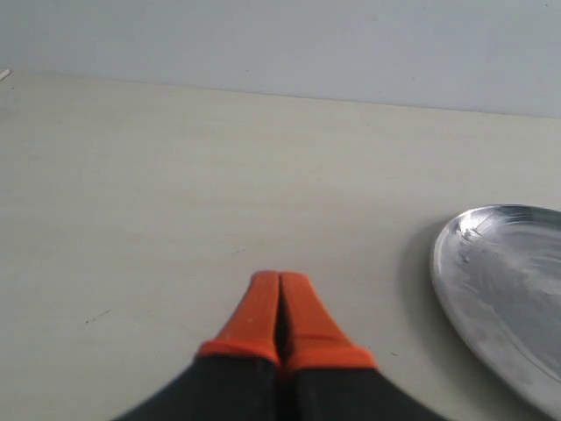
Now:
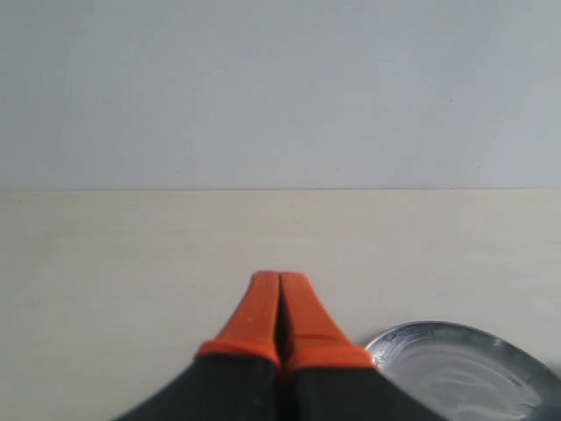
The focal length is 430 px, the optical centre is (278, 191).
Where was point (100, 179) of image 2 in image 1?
[170, 71]
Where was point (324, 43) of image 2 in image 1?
out of view
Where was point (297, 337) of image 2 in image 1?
on the gripper
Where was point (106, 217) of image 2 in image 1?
[174, 104]
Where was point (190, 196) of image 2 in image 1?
[257, 98]
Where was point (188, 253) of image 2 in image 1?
[255, 136]
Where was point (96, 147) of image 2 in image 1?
[170, 33]
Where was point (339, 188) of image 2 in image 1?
[412, 104]
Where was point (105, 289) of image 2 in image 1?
[173, 154]
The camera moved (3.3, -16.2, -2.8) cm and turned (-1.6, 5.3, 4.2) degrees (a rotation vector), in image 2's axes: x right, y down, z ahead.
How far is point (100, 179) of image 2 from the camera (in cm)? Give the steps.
Same point in image 1: (170, 71)
Lens distortion: small
Without the rotation = (170, 71) rotated by (1.6, -5.3, -4.2) degrees = (116, 64)
Shift in y = 64 - 179 = -115 px
Pixels from centre = 64 - 191 = -127 px
Depth = (focal length * move down - pixels from centre * move ahead) / shift = (430 * (-16.2) - (-127) * (-2.8)) / (-115) = (-6966 - 355.6) / (-115) = -7321.6 / (-115) = 63.7 cm
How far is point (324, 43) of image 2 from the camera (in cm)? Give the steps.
Same point in image 1: out of view, so can't triangulate
Estimated depth ≈ 56.8 cm
